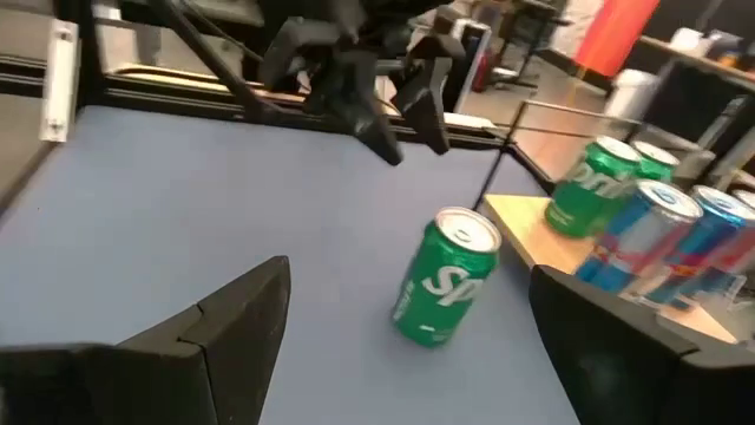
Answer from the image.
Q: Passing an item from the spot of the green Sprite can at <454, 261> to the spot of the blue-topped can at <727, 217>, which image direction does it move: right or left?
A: right
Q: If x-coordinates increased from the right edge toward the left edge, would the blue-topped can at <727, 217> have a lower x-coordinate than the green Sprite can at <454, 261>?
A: yes
